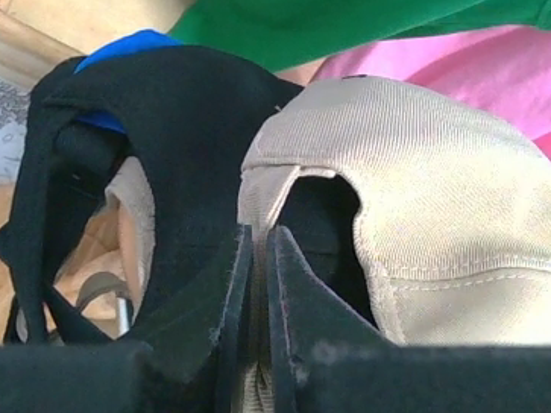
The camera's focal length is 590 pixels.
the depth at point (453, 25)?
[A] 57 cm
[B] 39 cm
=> B
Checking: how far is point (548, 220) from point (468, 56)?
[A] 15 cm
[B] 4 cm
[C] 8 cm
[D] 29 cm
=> D
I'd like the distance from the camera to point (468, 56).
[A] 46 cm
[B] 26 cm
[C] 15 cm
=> A
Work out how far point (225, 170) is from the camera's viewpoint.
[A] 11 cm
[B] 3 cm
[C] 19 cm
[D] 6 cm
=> C
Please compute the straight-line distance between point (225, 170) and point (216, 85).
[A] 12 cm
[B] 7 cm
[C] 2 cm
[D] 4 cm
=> D
